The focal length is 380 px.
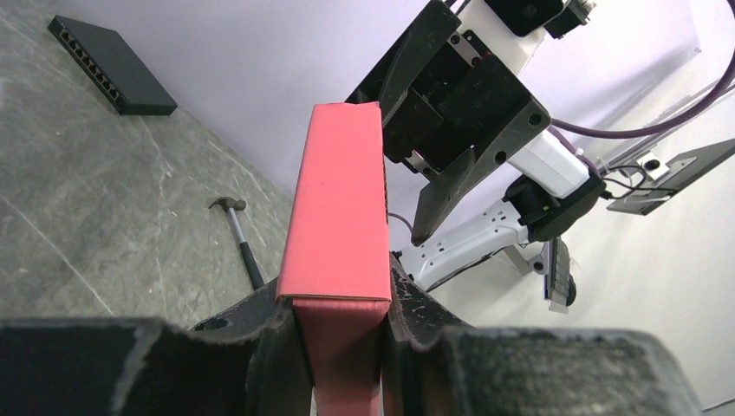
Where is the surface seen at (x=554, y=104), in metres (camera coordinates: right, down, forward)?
(0.410, -0.231, 0.812)

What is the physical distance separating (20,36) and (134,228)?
305mm

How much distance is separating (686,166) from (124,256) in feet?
3.12

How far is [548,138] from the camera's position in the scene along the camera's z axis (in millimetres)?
439

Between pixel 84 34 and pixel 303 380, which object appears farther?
pixel 84 34

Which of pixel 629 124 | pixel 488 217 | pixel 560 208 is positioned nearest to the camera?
pixel 560 208

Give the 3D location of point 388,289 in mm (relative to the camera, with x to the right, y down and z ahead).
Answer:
(5, 17, 83)

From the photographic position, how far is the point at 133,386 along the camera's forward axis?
0.03 metres

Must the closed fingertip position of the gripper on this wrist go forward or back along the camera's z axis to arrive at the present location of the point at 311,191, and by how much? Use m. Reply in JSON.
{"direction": "back", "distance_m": 0.046}

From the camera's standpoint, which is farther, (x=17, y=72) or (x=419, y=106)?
(x=17, y=72)

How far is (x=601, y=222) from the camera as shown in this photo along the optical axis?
1.21 m

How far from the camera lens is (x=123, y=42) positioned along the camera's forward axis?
2.002 ft

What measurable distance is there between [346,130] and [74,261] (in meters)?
0.37

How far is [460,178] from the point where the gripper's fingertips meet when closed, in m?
0.11

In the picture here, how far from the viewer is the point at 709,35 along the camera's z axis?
0.77m

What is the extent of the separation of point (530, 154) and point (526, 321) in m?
1.17

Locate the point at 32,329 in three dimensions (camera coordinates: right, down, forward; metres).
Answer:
(-0.030, 0.011, 0.034)

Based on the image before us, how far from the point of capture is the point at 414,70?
0.22m

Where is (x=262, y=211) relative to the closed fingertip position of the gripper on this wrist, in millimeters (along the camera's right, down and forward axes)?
(-181, -16, 523)

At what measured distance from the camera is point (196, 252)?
486mm

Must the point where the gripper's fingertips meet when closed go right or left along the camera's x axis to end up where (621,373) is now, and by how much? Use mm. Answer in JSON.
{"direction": "right", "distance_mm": 28}

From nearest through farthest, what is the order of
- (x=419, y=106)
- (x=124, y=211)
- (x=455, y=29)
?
(x=455, y=29), (x=419, y=106), (x=124, y=211)

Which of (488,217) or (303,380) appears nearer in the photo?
(303,380)

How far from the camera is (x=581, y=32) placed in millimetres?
739

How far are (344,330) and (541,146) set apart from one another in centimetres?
42.7

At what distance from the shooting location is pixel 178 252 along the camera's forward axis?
1.523ft

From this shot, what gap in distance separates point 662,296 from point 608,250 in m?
0.40
